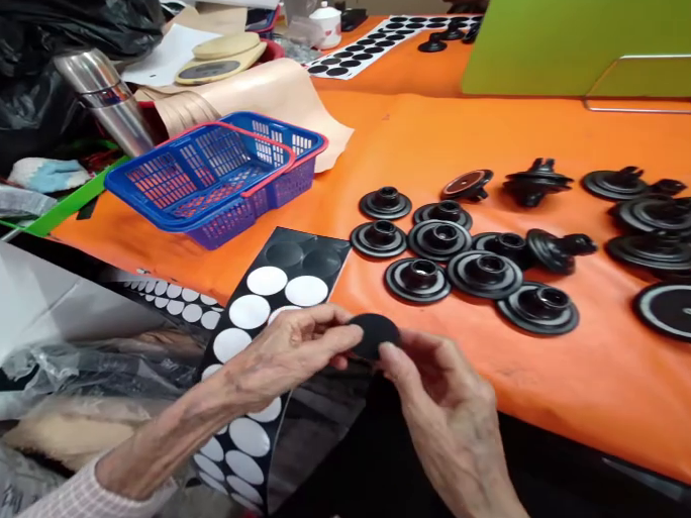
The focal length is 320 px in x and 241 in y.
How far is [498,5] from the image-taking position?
1.408ft

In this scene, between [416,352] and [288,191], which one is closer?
[416,352]

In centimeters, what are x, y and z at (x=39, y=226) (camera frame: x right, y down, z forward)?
(-43.5, -5.6, 37.7)

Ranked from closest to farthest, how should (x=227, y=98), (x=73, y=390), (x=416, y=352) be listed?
(x=416, y=352) → (x=227, y=98) → (x=73, y=390)

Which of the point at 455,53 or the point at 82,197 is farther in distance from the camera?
the point at 455,53

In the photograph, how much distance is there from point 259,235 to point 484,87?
52.2 cm

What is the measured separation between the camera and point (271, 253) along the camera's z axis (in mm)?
372

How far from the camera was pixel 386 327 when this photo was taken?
0.277 meters

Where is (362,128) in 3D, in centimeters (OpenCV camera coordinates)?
(2.9, -29.9, 52.4)

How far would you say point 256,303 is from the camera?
340mm

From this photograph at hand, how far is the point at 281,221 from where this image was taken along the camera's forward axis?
0.397 metres

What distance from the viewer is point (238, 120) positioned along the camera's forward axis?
39.1cm

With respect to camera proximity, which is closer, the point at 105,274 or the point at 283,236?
the point at 283,236

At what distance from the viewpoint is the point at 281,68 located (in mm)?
409

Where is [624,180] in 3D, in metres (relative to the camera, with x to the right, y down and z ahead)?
(0.331, -0.130, 0.431)

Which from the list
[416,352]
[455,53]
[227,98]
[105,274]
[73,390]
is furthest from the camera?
[105,274]

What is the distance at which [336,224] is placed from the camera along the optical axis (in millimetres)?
399

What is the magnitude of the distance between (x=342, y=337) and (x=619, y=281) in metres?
0.300

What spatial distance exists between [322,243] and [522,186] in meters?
0.255

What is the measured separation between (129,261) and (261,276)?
0.632ft

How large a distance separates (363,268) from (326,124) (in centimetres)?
35.3

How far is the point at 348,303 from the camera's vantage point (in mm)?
345

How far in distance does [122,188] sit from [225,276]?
17.6cm
